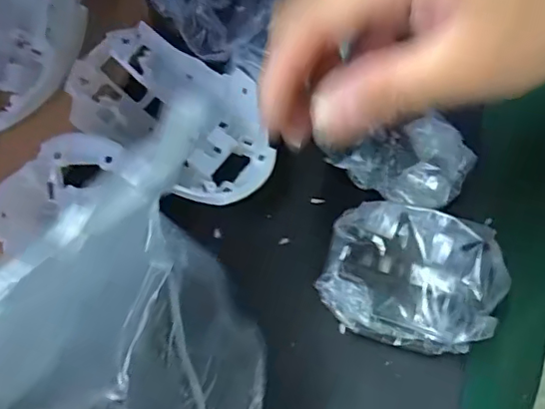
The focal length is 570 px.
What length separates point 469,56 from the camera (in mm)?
185

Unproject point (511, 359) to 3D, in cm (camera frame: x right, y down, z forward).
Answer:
(11.6, 7.6, 27.8)

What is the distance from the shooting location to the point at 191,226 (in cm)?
28.7

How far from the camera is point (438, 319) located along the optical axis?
25.5cm

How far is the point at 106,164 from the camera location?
267 mm

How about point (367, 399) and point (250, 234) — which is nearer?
point (367, 399)

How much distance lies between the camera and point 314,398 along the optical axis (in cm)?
26.5

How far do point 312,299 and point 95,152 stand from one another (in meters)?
0.125

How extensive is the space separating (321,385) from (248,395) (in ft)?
0.287

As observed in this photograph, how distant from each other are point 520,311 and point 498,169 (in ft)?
0.243

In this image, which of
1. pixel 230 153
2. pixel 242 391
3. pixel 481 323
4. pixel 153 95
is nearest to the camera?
pixel 242 391

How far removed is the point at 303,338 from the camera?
274 millimetres

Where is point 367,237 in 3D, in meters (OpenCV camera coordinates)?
(0.044, 0.015, 0.261)

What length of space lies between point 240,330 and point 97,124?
148mm

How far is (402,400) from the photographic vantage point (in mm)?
261

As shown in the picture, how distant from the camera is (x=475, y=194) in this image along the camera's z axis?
302 millimetres

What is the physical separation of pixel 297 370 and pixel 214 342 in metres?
0.090

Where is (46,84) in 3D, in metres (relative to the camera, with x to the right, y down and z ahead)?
(-0.112, -0.060, 0.284)

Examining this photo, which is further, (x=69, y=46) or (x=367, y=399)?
(x=69, y=46)

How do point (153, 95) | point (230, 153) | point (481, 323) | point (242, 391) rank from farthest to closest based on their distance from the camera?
1. point (153, 95)
2. point (230, 153)
3. point (481, 323)
4. point (242, 391)

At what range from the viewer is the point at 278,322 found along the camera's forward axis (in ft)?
0.907

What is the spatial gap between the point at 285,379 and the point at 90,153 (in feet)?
0.457
